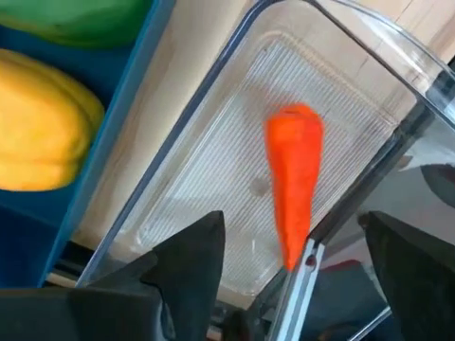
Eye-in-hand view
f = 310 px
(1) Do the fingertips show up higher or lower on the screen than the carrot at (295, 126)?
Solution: lower
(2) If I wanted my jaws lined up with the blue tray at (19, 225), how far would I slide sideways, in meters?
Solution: left by 0.210 meters
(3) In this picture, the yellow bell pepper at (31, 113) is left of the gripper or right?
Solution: left
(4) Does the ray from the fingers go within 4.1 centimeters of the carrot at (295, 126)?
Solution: yes
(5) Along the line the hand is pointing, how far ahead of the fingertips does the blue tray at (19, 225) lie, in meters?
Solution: ~0.118 meters
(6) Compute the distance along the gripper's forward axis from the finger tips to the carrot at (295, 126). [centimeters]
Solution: ~9.5 centimeters
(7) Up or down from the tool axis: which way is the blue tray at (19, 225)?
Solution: down
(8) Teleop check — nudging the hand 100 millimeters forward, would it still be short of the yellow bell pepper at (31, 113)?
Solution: no
